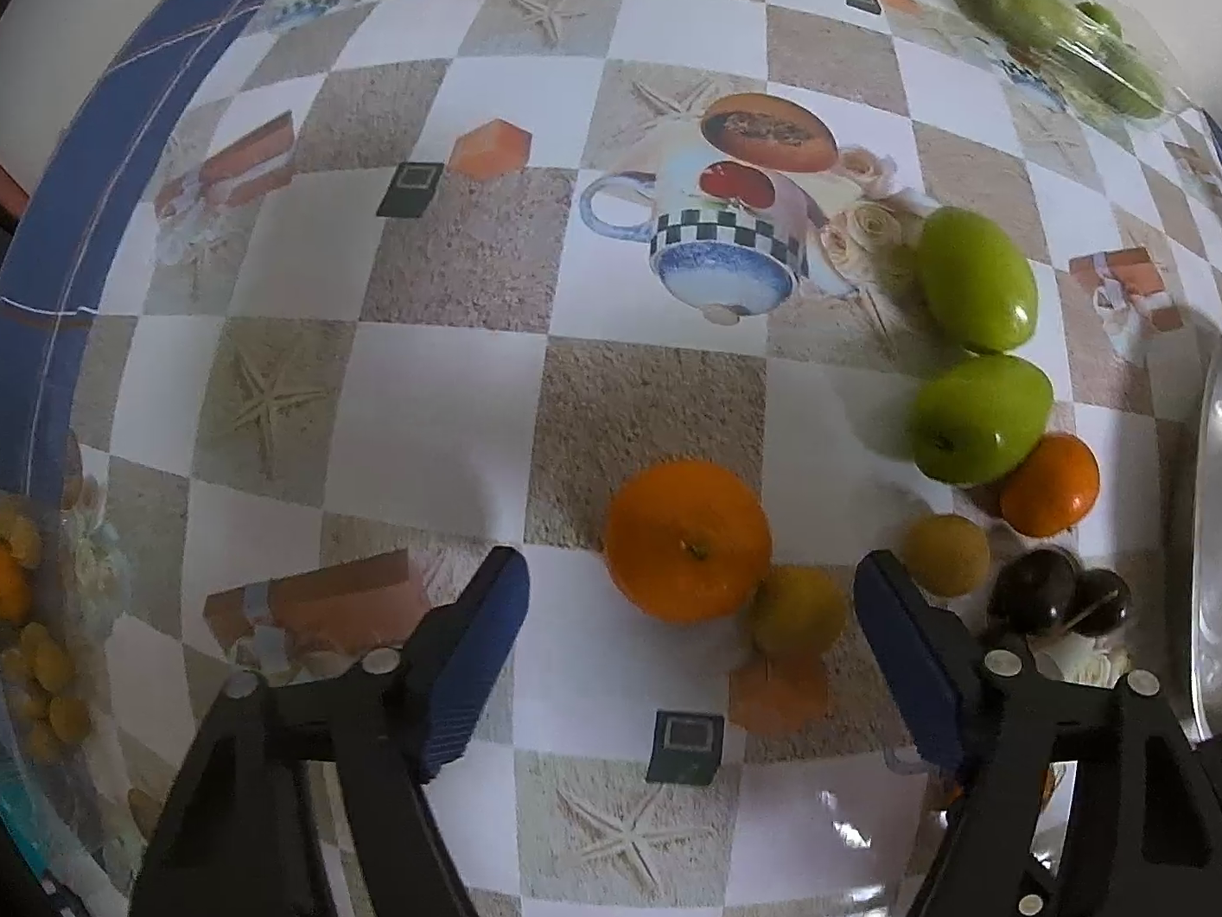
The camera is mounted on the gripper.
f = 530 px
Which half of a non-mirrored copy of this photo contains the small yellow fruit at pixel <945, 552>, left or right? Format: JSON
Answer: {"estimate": "right"}
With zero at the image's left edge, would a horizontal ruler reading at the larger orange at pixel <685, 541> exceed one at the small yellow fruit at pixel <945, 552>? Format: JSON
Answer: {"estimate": "no"}
